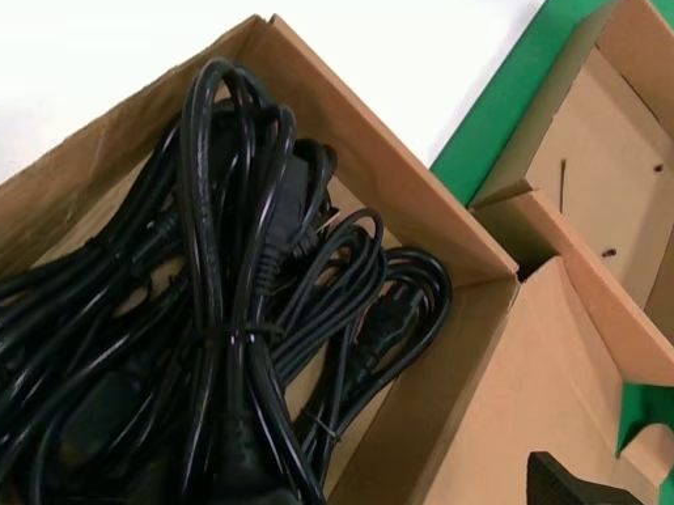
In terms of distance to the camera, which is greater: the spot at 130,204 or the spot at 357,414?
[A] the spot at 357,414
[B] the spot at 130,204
A
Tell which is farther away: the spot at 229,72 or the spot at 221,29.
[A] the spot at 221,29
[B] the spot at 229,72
A
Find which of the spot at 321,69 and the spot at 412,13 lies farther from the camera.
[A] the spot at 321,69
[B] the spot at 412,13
B
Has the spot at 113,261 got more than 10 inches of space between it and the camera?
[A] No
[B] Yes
A
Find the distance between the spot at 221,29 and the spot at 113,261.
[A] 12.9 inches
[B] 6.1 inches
B
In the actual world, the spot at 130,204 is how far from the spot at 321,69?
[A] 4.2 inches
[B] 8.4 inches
A
